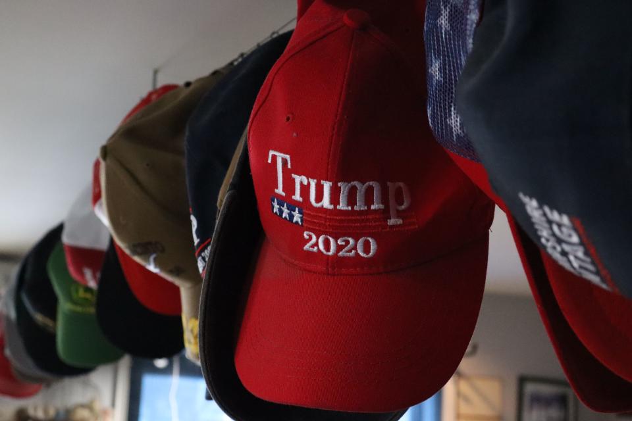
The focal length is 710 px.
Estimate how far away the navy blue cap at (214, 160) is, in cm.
69.3
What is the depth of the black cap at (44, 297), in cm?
168.1
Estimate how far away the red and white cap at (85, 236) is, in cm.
127.7
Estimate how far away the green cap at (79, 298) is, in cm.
141.6
